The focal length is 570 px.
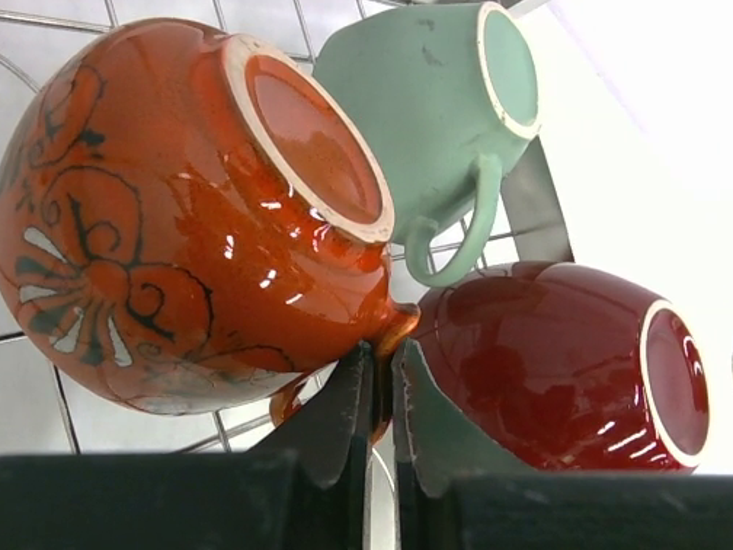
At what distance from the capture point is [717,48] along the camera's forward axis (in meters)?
0.509

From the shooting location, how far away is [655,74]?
1.788 ft

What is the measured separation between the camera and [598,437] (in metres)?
0.167

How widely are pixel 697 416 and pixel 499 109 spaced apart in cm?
12.1

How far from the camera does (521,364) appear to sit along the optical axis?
18.3 centimetres

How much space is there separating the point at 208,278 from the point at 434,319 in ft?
0.403

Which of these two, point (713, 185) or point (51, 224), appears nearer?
point (51, 224)

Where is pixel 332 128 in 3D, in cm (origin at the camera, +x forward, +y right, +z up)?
(13.2, -0.8, 3.4)

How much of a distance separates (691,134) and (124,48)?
638 mm

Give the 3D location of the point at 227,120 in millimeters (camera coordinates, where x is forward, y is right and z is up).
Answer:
(103, -25, 28)

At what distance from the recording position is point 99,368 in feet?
0.364

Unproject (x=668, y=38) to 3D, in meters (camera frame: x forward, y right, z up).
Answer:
(0.512, 0.276, 0.216)

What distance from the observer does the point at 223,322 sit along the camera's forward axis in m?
0.106

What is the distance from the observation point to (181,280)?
0.102 metres

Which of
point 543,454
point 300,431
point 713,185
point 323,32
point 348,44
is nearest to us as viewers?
point 300,431

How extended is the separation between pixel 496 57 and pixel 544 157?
0.095 metres

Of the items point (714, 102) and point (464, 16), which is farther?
point (714, 102)

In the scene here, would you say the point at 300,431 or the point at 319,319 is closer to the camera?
the point at 300,431

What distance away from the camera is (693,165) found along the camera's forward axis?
2.075ft

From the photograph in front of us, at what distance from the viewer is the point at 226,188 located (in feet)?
0.333

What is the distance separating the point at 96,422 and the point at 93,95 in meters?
0.121

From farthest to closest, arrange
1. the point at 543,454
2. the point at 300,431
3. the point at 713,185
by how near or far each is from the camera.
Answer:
the point at 713,185, the point at 543,454, the point at 300,431

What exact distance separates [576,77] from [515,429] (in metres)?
0.432
